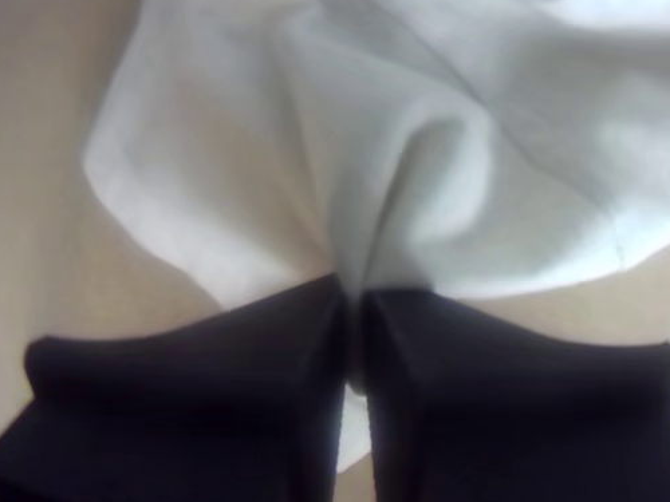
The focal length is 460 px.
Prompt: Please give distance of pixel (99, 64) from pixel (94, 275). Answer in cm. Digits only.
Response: 9.0

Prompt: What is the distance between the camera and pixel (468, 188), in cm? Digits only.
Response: 10.8

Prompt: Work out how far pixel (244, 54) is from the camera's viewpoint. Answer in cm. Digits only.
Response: 12.8

